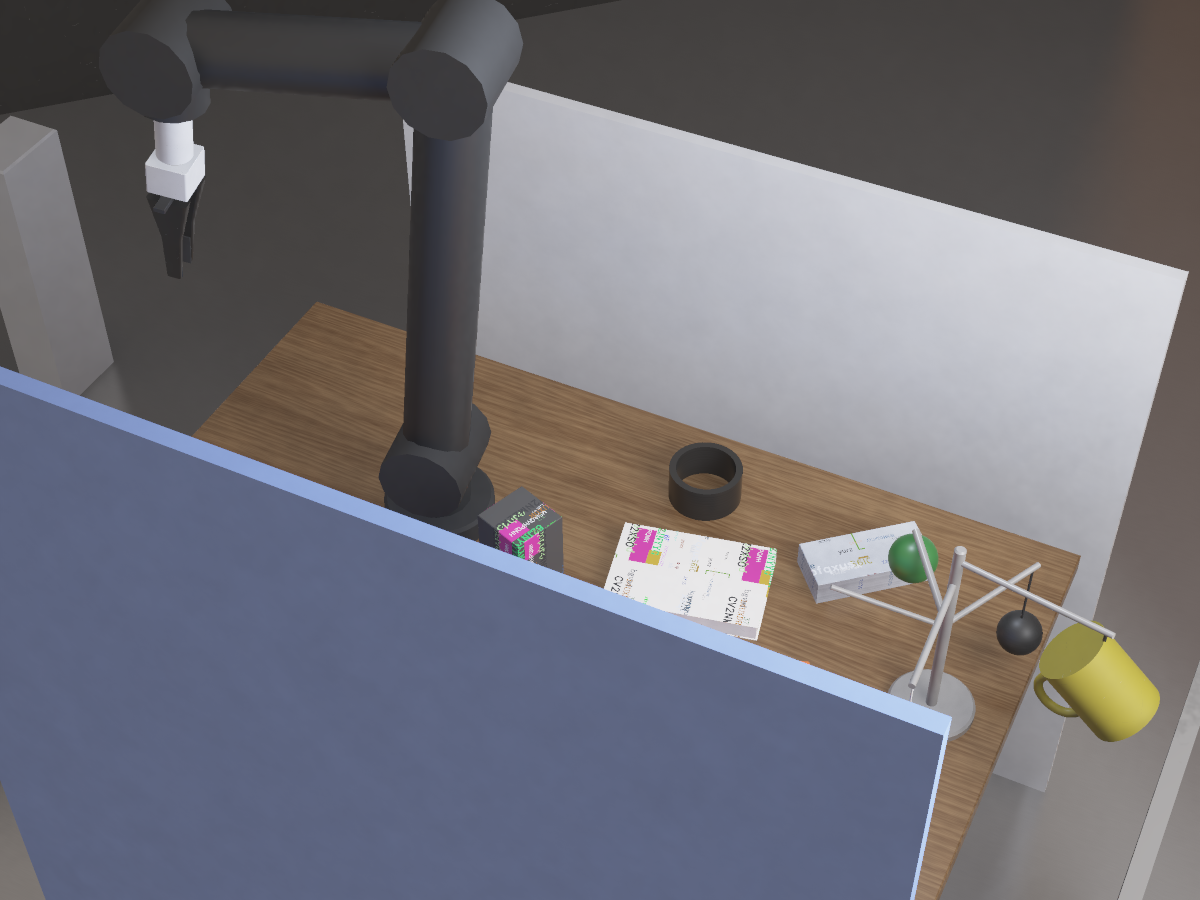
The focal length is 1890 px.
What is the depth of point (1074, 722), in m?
3.218
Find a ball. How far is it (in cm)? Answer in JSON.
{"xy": [910, 559], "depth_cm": 212.1}
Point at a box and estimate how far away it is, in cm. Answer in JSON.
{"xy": [851, 562], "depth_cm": 229.1}
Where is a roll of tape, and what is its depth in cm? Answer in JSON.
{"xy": [705, 464], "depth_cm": 243.7}
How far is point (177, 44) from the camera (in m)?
1.937
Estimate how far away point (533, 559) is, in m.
2.157
